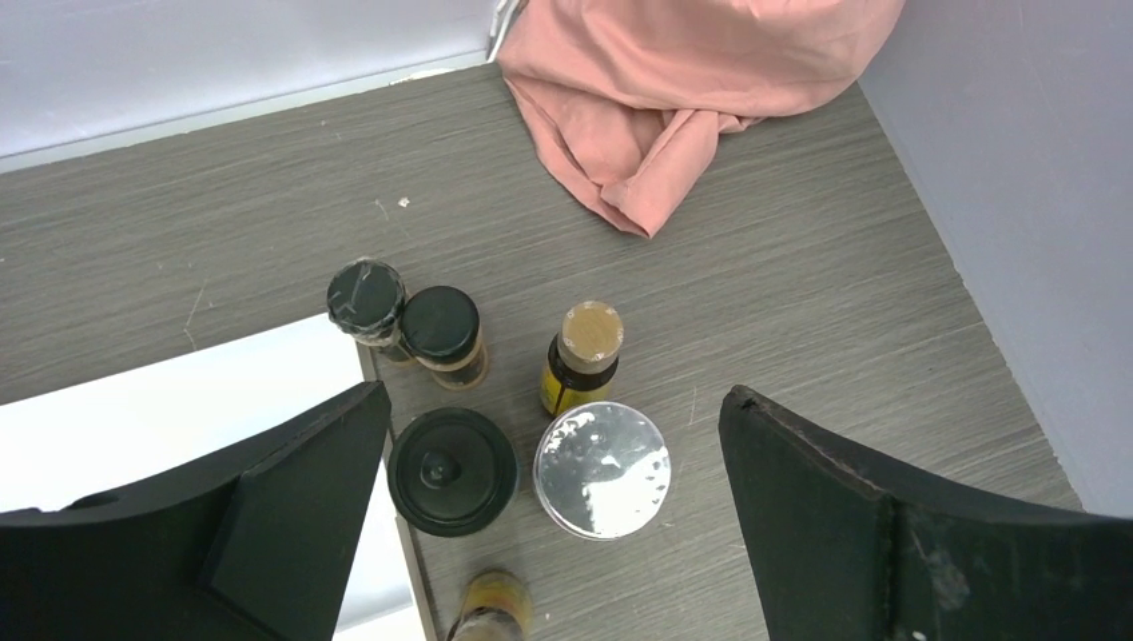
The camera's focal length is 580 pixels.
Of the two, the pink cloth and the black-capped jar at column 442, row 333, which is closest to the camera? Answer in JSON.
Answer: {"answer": "black-capped jar"}
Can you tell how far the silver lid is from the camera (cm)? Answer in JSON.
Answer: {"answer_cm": 24.0}
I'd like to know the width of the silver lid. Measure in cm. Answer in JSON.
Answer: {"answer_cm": 5.7}
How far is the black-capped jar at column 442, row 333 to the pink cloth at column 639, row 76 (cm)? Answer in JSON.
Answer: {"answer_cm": 23.3}
